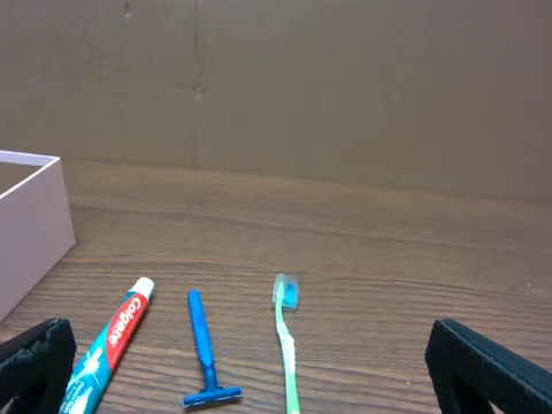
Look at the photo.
how far from the toothpaste tube seen at (96, 367) are the gripper tips right now
Reply in plain English.
=> 22 cm.
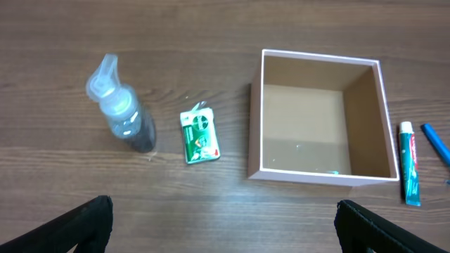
how far from the bottle seen at (129, 117) are the gripper tips right now
Reply in plain English.
=> 24 cm.
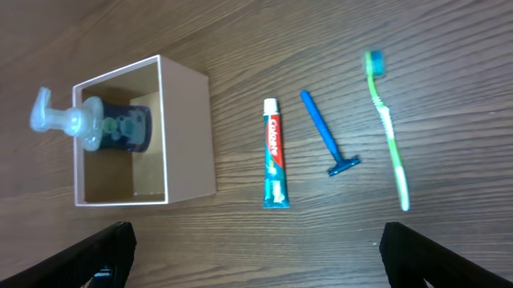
how far from the bottle seen at (107, 125) are the gripper tips right now
Reply in plain English.
=> 37 cm.
